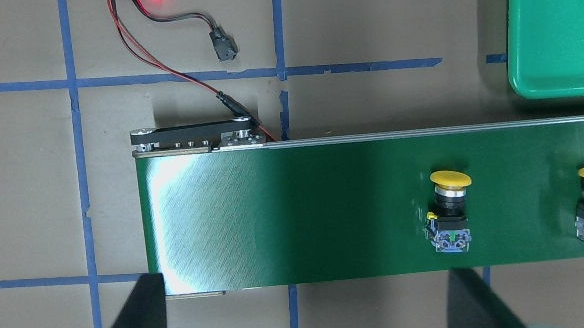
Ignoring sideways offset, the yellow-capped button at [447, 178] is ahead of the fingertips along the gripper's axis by 31 cm.
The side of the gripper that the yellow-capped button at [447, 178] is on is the right.
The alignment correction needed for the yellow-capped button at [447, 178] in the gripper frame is 17 cm to the right and 4 cm down.
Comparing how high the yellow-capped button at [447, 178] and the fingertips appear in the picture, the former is higher.
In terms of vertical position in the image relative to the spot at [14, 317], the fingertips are further up.
